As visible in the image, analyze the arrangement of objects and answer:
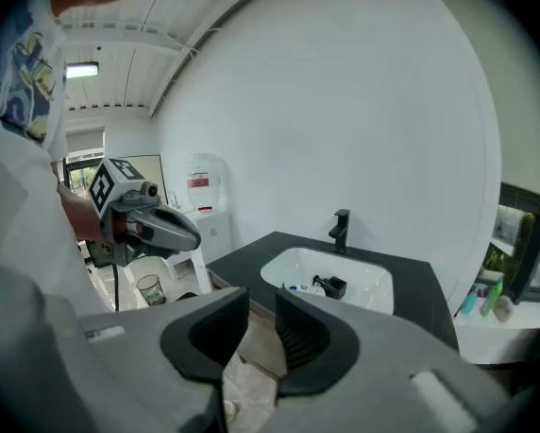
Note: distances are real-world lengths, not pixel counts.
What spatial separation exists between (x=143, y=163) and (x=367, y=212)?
135.99 inches

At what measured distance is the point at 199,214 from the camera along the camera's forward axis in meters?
0.99

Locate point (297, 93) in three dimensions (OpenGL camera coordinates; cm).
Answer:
(15.0, 62.8, -58.9)

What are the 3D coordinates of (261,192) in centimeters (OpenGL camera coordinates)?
(-4.9, 15.0, -87.7)

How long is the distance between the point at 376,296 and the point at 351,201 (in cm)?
38.1

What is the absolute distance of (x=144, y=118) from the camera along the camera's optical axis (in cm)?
212.5

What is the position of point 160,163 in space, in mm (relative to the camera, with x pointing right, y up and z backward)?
(-2225, 1103, -2361)

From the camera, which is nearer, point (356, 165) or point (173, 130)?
point (356, 165)

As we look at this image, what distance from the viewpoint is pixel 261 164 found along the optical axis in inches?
32.74

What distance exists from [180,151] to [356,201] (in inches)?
79.28

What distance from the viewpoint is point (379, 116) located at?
0.42 meters

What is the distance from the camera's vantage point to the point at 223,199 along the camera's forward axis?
1.12 m

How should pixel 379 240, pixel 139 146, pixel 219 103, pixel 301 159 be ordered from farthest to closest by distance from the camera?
pixel 139 146 > pixel 219 103 > pixel 301 159 > pixel 379 240

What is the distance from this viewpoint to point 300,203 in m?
0.73

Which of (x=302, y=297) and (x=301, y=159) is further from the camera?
(x=301, y=159)

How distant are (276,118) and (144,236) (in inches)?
32.19

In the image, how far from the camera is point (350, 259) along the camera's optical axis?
523 mm

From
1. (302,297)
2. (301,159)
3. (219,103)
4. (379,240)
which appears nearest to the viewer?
(302,297)

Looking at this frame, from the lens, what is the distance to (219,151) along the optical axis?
3.499ft

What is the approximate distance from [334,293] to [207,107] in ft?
5.40

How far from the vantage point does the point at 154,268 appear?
158.8cm

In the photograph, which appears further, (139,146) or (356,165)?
(139,146)

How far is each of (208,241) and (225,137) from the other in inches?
31.94
